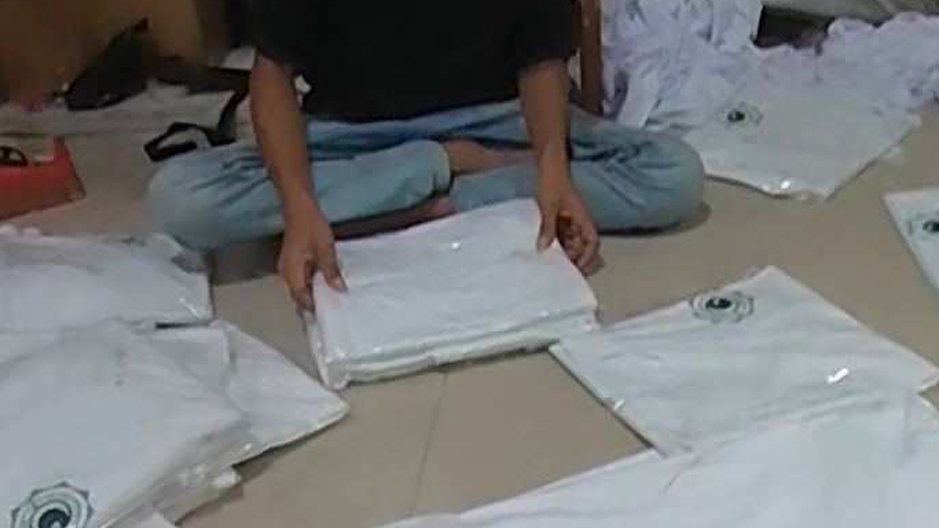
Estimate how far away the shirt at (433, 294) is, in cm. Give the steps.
Edges: (308, 342), (585, 279)
Real size ≈ 35.1 cm
Size in pixels = sqrt((585 - 308)^2 + (342 - 279)^2) = 284 px
Focal length ≈ 1020 px
Depth = focal length * real size / size in pixels = 1020 * 35.1 / 284 = 126.1 cm
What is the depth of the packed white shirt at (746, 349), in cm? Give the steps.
Edges: (550, 349), (938, 375)
Real size ≈ 41.7 cm
Size in pixels = sqrt((938 - 550)^2 + (375 - 349)^2) = 389 px
Depth = focal length * real size / size in pixels = 1020 * 41.7 / 389 = 109.3 cm
